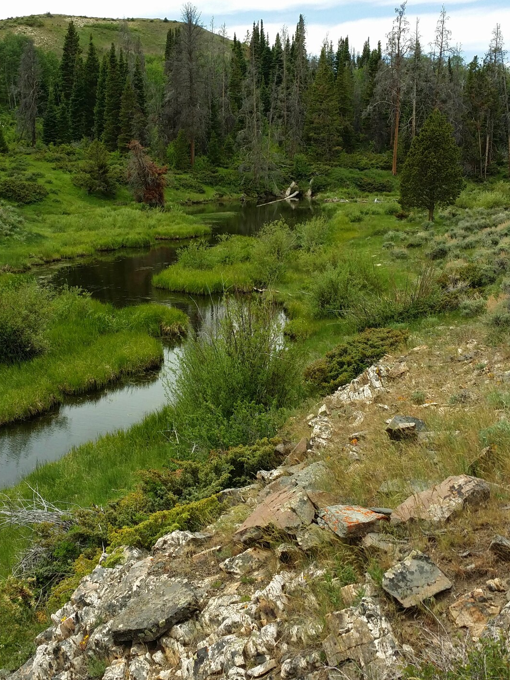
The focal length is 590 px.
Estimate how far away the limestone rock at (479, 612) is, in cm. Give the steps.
Edges: (487, 589), (457, 626)
Physical span ≈ 29.6 cm
Span in the image = √((487 − 457)² + (626 − 589)²) = 48 px
Depth = focal length × physical span ÷ span in the image = 590 × 29.6 ÷ 48 = 363.8 cm
